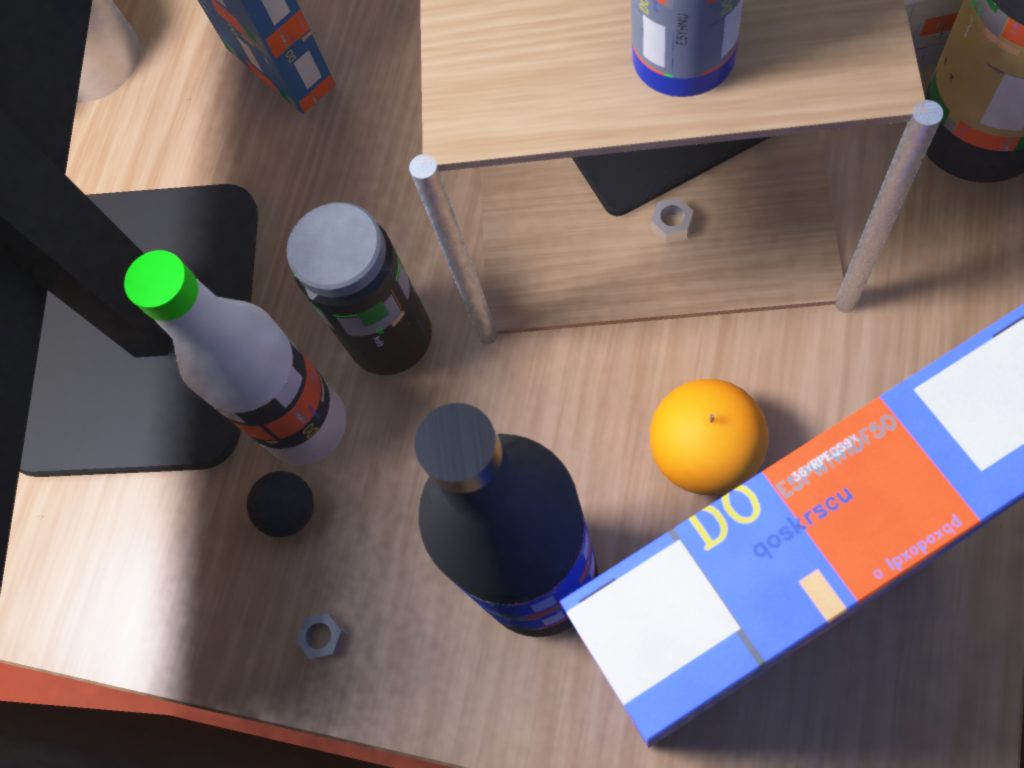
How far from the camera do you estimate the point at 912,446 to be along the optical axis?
363mm

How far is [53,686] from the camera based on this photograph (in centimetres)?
131.2

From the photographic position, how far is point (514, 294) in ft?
2.361

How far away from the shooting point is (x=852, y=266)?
0.637 metres

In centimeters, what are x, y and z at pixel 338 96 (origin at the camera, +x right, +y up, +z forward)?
(-13.4, 22.2, 80.2)

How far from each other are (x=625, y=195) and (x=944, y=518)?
41.7 cm

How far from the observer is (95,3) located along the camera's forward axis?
2.538 feet

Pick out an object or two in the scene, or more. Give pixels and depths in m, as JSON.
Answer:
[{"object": "bottle", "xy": [502, 520], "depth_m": 0.433}, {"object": "nut", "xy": [676, 210], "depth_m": 0.718}]

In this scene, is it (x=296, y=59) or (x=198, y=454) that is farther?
(x=296, y=59)

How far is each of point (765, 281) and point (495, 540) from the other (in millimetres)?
342

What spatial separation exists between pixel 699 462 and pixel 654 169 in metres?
0.231

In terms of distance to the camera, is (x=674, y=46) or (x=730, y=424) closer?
(x=674, y=46)

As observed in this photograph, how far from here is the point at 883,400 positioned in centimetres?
37.0

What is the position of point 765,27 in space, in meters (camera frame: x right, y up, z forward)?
(0.126, 0.177, 0.515)

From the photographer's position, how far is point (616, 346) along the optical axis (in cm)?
70.4

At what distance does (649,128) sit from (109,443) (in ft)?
1.434

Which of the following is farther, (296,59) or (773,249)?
(296,59)

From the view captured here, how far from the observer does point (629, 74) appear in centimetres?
51.6
